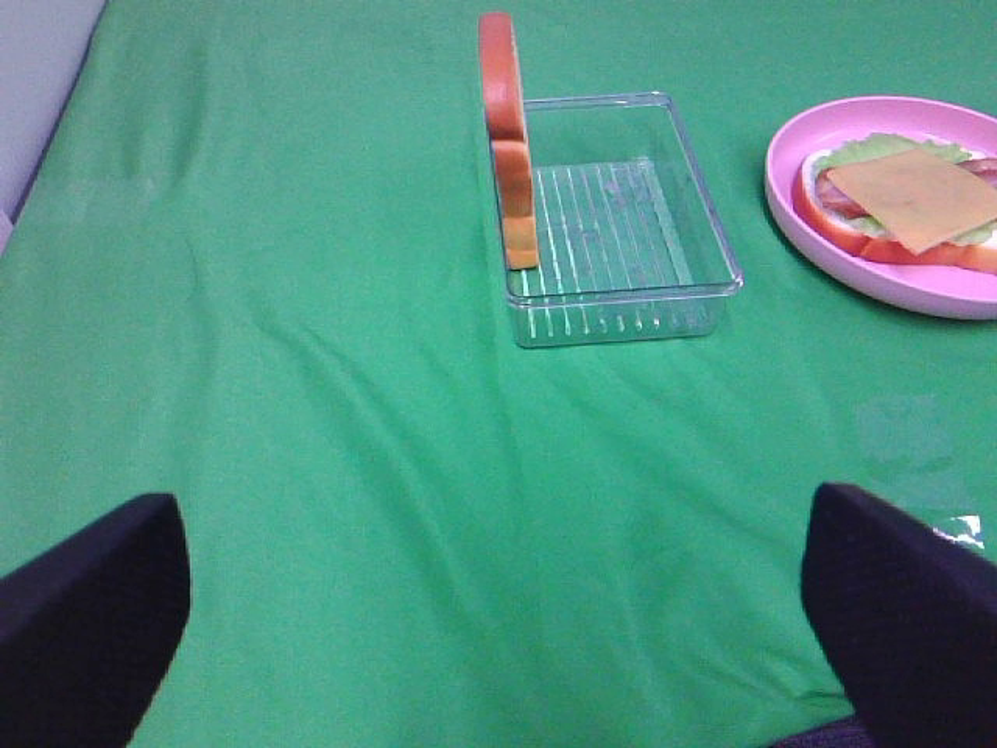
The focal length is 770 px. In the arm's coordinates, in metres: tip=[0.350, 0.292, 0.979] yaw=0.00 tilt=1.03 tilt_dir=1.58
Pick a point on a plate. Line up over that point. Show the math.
Plate: pixel (940, 292)
Going straight down, the gripper lands: below the picture
Offset right in the picture ≈ 0.256 m
Offset up in the picture ≈ 0.247 m
Picture right, in the arm's axes = (cos(yaw), sin(yaw)) = (cos(0.00), sin(0.00)) = (1.000, 0.000)
Picture up, in the arm's axes = (-sin(yaw), cos(yaw)) = (0.000, 1.000)
Move = offset right × picture right + offset up × picture up = 0.256 × (1.000, 0.000) + 0.247 × (0.000, 1.000) = (0.256, 0.247) m
Target = tip + move = (0.350, 0.292) + (0.256, 0.247) = (0.606, 0.539) m
Length of the move = √(0.256² + 0.247²) = 0.356 m
Lined up before the move (within 0.02 m)? 0.356 ≥ 0.02, so no
